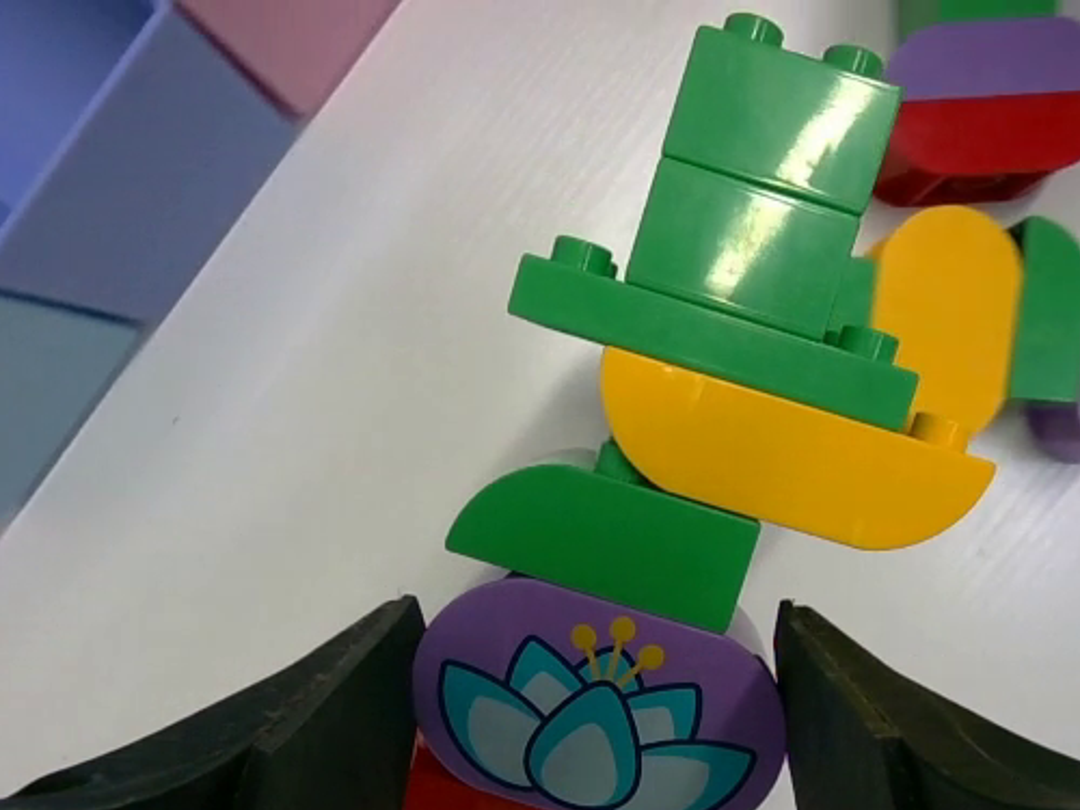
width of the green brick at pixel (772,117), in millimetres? Approx. 19 millimetres
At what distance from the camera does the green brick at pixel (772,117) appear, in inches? Approx. 4.8 inches
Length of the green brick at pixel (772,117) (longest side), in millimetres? Approx. 31 millimetres
